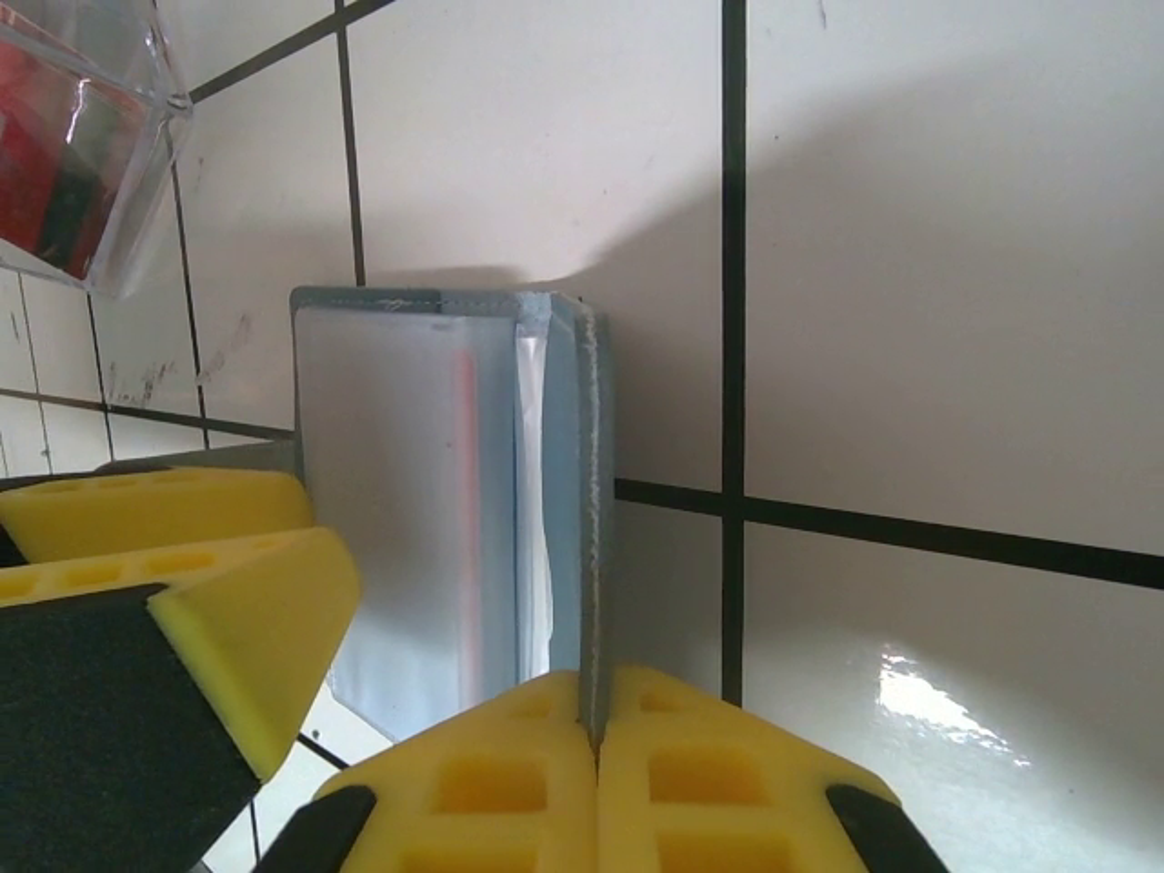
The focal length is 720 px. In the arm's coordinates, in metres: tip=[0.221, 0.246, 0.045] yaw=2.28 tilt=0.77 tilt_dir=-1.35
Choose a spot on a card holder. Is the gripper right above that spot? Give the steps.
Card holder: at (455, 408)
Where the gripper would land: (733, 627)
Offset right in the image ≈ -0.048 m
Offset up in the image ≈ 0.036 m
Image right, in the arm's axes = (cos(yaw), sin(yaw)) = (cos(2.28), sin(2.28)) = (-0.651, 0.759)
Image up, in the arm's axes = (-sin(yaw), cos(yaw)) = (-0.759, -0.651)
Move = offset right * image right + offset up * image up = -0.048 * (-0.651, 0.759) + 0.036 * (-0.759, -0.651) = (0.004, -0.060) m
Target = tip + move = (0.221, 0.246) + (0.004, -0.060) = (0.225, 0.186) m
Length of the move = sqrt(0.004^2 + (-0.060)^2) = 0.060 m
Lined up (within 0.02 m)? 0.060 >= 0.02, so no
